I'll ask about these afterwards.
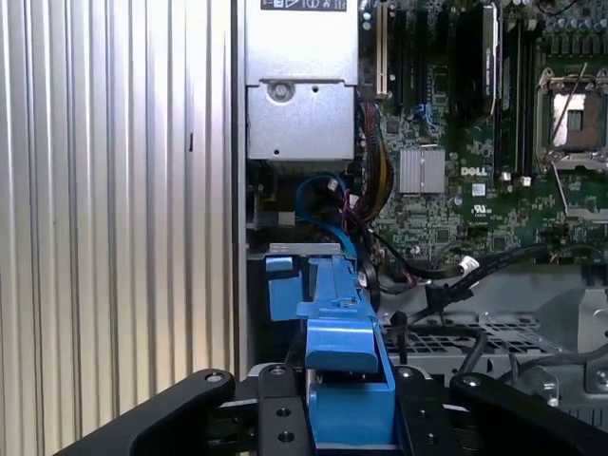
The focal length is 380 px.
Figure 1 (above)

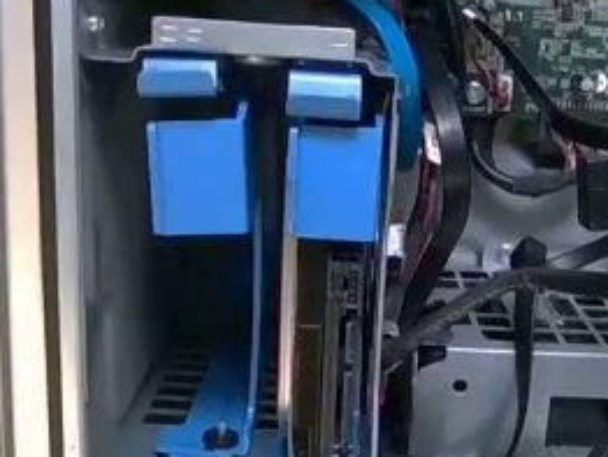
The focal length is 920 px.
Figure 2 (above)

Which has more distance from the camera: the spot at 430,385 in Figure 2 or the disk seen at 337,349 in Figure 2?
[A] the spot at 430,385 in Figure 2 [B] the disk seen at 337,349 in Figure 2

A

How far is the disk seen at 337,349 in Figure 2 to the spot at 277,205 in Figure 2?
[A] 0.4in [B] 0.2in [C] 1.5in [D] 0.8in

C

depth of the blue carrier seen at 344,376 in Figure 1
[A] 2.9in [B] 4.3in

B

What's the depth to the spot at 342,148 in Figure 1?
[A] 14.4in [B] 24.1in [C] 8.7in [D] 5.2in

C

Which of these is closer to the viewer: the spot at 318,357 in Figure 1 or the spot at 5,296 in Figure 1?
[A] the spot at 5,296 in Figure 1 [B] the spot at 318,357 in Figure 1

B

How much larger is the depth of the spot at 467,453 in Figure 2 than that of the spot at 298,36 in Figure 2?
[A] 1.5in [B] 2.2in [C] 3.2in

C

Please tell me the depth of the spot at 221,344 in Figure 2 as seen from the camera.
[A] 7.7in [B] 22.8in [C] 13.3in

C

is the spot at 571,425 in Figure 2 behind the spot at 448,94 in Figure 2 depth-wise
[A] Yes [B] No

A

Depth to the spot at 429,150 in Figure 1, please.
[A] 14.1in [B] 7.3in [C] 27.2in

A

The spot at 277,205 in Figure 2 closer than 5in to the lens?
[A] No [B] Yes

A

